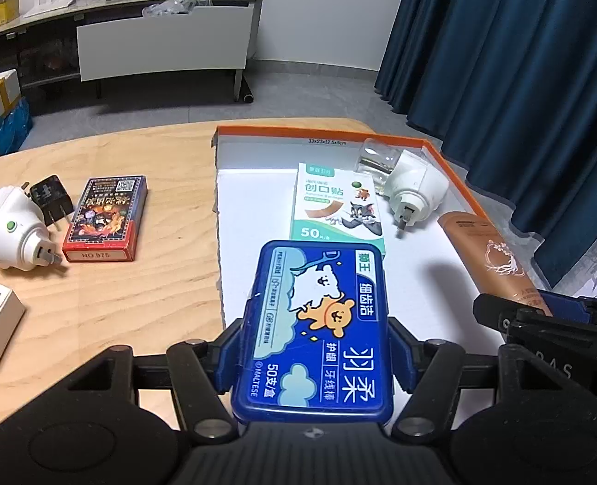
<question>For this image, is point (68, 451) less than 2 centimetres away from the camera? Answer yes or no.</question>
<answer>no</answer>
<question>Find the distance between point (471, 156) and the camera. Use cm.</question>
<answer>118.3 centimetres</answer>
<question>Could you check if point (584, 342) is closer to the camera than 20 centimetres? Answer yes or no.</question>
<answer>yes</answer>
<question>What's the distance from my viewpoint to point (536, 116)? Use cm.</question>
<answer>87.8 centimetres</answer>
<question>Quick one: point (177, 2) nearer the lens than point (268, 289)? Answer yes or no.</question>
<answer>no</answer>
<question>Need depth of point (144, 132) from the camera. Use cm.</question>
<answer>37.4 centimetres</answer>
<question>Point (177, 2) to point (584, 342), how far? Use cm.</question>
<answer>127.7 centimetres</answer>
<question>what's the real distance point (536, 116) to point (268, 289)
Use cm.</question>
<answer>116.1 centimetres</answer>
